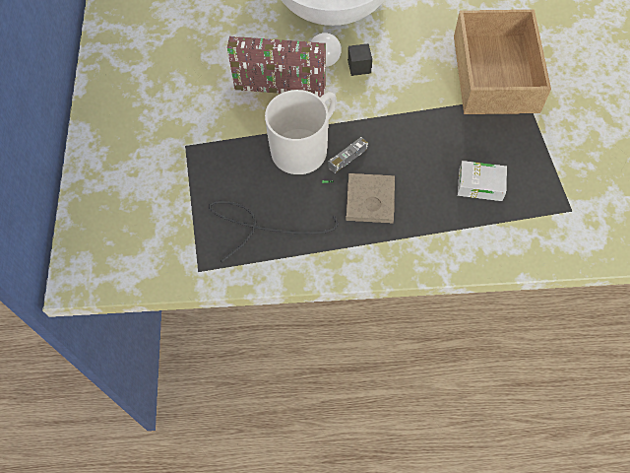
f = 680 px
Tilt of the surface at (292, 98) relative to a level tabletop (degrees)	90
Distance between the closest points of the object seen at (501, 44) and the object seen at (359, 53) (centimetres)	15
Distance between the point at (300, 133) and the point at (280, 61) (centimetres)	12
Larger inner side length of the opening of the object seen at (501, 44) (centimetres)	16
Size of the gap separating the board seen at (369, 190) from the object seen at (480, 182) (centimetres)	10
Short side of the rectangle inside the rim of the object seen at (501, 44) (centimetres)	12
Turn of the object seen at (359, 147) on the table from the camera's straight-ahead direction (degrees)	51
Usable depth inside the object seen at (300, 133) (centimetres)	9
